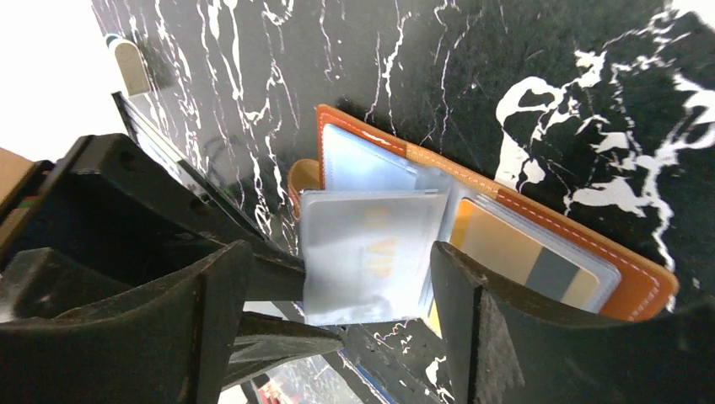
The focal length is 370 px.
Query: What is the distance between the camera and the spot at (122, 363)? No need to be exact. Reply in plain English.
Result: Estimated at 67 millimetres.
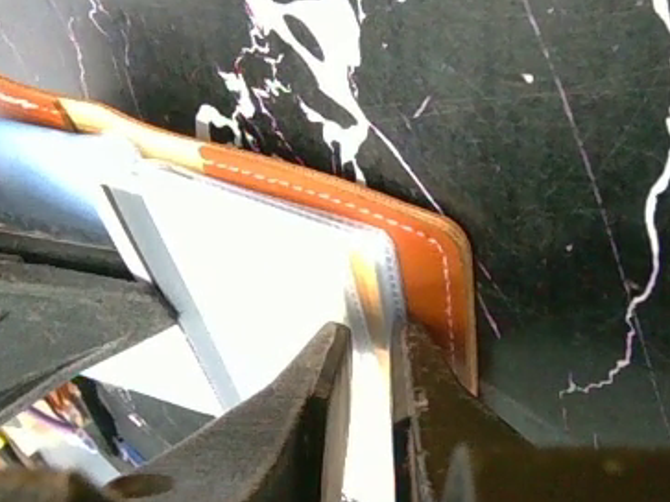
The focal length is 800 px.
Query: What is the distance between the camera and the spot at (61, 187)? No need to be exact. Reply in plain English.
Result: Estimated at 188 millimetres.
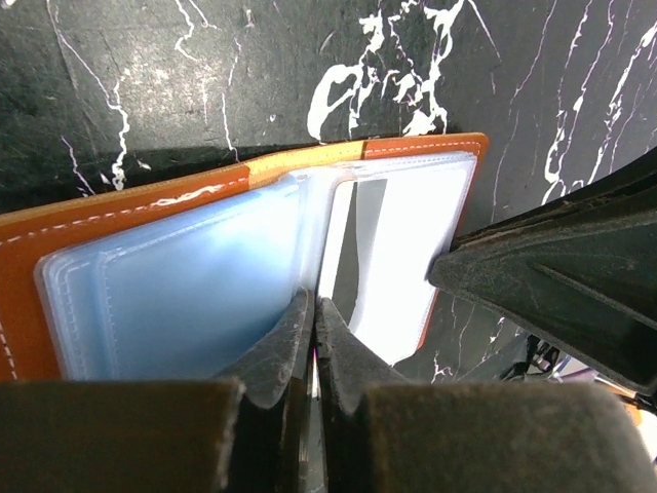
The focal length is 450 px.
Query: What is the distance between the camera and the spot at (339, 355)? No need to be exact. Reply in plain English.
Result: Estimated at 91 millimetres.
